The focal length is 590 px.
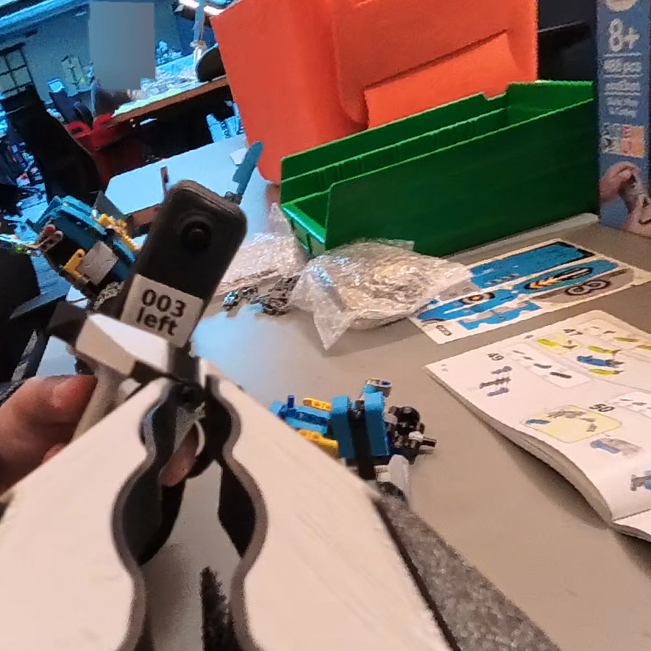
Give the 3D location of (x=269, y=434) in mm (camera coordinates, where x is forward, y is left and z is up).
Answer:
(108, 11, -21)

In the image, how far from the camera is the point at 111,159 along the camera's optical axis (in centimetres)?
315.1

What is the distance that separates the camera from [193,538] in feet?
1.061

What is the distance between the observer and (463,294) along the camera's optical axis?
1.863 ft

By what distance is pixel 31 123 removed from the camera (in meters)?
2.979

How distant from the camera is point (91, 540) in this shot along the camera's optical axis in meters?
0.077

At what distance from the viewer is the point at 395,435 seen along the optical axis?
1.225 feet

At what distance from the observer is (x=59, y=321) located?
0.232 meters

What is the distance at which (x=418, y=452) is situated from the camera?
0.362 m

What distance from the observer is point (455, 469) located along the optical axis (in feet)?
1.150
